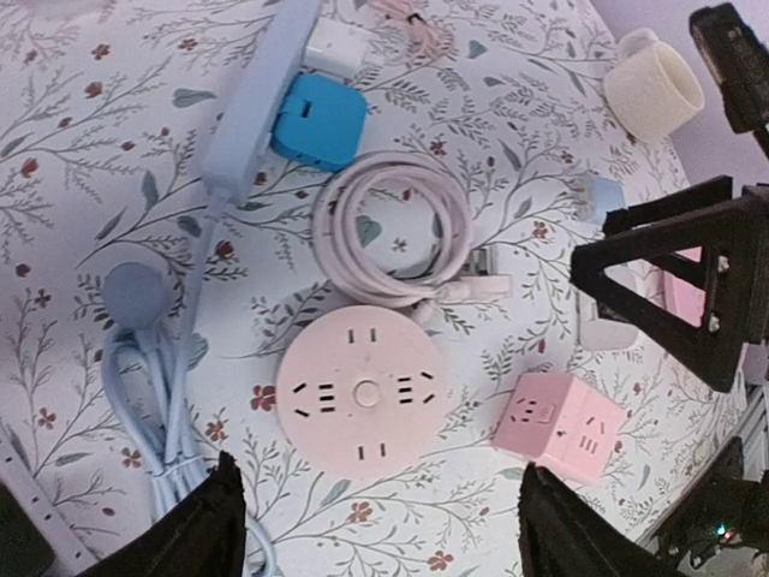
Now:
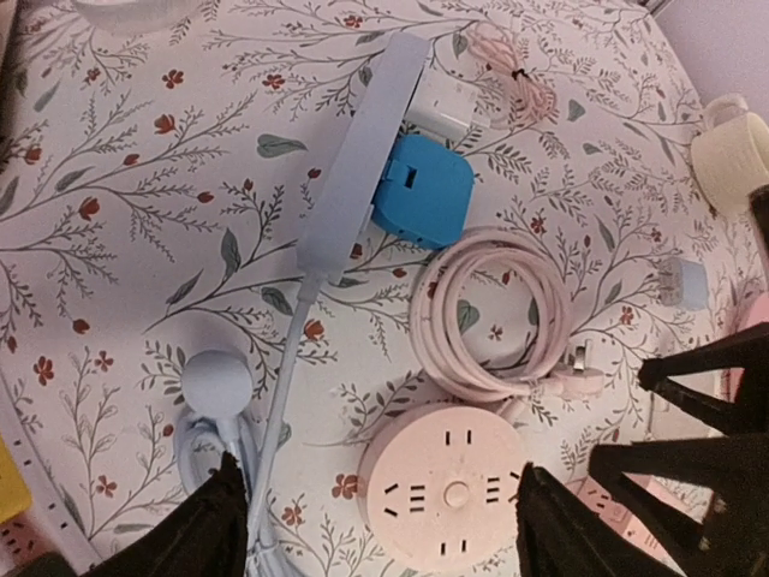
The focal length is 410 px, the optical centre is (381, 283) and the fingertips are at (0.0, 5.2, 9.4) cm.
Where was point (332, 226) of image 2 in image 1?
[228, 150]
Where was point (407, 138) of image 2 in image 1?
[303, 77]
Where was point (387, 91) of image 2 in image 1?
[278, 36]
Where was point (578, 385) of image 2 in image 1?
[484, 285]
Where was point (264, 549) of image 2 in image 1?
[186, 460]
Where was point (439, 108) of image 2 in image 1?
[332, 50]
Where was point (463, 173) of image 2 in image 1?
[356, 103]
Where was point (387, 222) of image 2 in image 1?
[285, 149]
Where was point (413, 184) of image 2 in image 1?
[309, 114]
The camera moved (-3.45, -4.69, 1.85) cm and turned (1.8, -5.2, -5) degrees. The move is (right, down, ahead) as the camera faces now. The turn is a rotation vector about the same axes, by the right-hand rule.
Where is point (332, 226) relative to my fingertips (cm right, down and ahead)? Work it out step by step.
Same point in image 1: (228, 150)
Lens distortion: too large to triangulate
Depth ≈ 20.0 cm
Right of the camera = (x − centre x) × depth / focal length = (332 − 381) × 20.0 / 410 = -2.4 cm
Down from the camera = (y − centre y) × depth / focal length = (226 − 283) × 20.0 / 410 = -2.8 cm
From the fingertips = (right, down, depth) − fingertips = (-2.4, -2.8, 20.0) − (0.0, 5.2, 9.4) = (-2.4, -8.0, 10.6) cm
Would closing now pinch that exact spot? no
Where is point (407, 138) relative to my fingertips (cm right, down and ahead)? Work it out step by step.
Same point in image 1: (303, 77)
Lens distortion: too large to triangulate
Depth ≈ 24.5 cm
Right of the camera ≈ 1.7 cm
Down from the camera ≈ -9.0 cm
From the fingertips = (right, down, depth) − fingertips = (1.7, -9.0, 24.5) − (0.0, 5.2, 9.4) = (1.7, -14.2, 15.1) cm
Would closing now pinch that exact spot? no
